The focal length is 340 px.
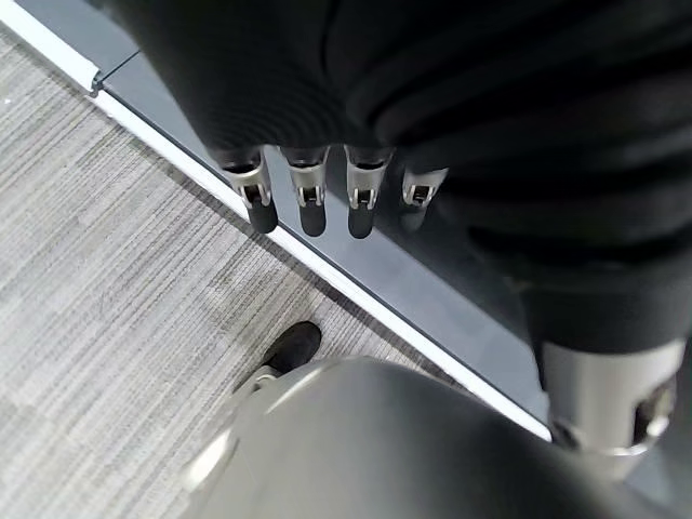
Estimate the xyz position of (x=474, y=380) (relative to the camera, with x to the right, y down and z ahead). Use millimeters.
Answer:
(180, 151, 505)

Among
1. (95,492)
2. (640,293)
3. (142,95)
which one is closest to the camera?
(640,293)

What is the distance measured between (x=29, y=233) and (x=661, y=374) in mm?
788

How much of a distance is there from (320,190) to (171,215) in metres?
0.507

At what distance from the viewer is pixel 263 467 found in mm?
141

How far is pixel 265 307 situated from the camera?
2.004ft

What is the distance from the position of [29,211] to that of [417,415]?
29.42 inches

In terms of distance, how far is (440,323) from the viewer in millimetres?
505

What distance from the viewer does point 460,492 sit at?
78mm

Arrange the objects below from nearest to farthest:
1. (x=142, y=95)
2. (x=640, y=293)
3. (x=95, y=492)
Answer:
(x=640, y=293)
(x=142, y=95)
(x=95, y=492)

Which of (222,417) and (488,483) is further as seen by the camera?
(222,417)

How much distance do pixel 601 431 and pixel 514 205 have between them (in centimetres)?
6.4

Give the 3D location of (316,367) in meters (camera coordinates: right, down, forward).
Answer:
(-0.020, 0.048, 0.181)

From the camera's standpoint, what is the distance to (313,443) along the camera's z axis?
0.401ft

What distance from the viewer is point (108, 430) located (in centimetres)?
54.6

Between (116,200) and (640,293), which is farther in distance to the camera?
(116,200)

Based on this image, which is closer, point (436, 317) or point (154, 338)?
point (436, 317)

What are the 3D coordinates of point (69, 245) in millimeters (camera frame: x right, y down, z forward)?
(-480, -56, 570)

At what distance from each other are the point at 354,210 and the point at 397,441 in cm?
14.0

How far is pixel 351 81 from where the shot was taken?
63 millimetres

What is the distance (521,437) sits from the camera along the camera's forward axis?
88 mm

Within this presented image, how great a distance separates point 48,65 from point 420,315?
797mm

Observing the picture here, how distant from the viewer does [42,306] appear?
21.73 inches
